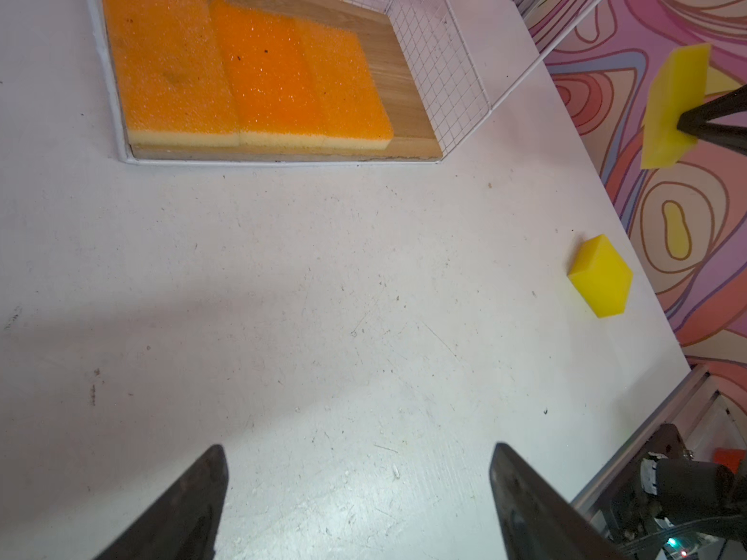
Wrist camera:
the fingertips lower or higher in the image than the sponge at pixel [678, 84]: lower
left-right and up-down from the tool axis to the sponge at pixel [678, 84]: right by 30.0 cm, then up by 10.7 cm
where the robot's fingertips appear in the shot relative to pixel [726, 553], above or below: above
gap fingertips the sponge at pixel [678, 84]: 42.1 cm
